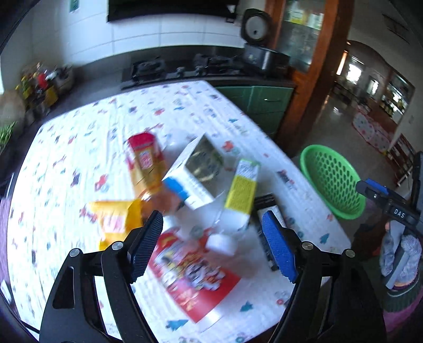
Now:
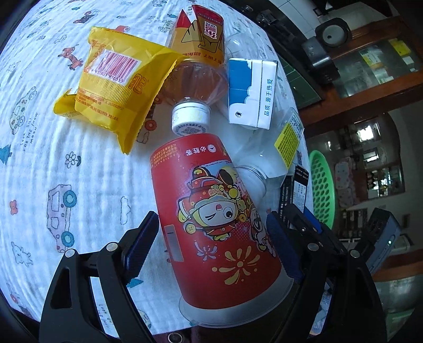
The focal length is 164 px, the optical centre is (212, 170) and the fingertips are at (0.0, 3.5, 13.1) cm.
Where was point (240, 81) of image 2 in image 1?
[177, 188]
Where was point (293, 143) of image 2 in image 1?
[247, 189]
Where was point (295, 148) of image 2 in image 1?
[250, 191]
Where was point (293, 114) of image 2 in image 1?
[240, 162]
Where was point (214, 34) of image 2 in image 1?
[148, 162]
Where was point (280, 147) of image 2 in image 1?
[232, 203]
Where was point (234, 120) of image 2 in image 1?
[195, 206]
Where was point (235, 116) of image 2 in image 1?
[193, 204]
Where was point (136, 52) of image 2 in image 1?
[119, 211]
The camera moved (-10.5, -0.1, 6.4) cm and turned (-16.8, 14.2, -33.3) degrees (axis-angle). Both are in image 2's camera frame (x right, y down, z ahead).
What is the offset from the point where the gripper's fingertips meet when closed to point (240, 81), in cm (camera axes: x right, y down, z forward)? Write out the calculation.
Match in image 1: (177, 188)
Lens distortion: significant, but it mostly cancels in the depth
Corrected for the turn = (177, 188) rotated by (16.8, -14.2, 33.3) degrees = (141, 104)
Parallax in x = 141 - 240 = -99 px
Pixels from centre = 141 - 212 = -71 px
Depth = (focal length * move right - pixels from centre * move ahead) / parallax = (164 * (-10.5) - (-71) * 6.4) / (-99) = (-1722 - (-454.4)) / (-99) = -1267.6 / (-99) = 12.8 cm
Right of the camera ≈ 2.4 cm
Down from the camera ≈ -7.8 cm
From the fingertips = (right, down, depth) - fingertips = (2.4, -7.8, 12.8) - (0.0, 3.5, 13.1) = (2.4, -11.3, -0.3) cm
Between the fingers? no
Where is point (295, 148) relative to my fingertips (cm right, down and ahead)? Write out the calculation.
Match in image 1: (250, 191)
Lens distortion: too large to triangulate
Estimated depth ≈ 17.4 cm
Right of the camera ≈ 9.7 cm
Down from the camera ≈ -2.6 cm
From the fingertips = (right, down, depth) - fingertips = (9.7, -2.6, 17.4) - (0.0, 3.5, 13.1) = (9.7, -6.1, 4.3) cm
Between the fingers? no
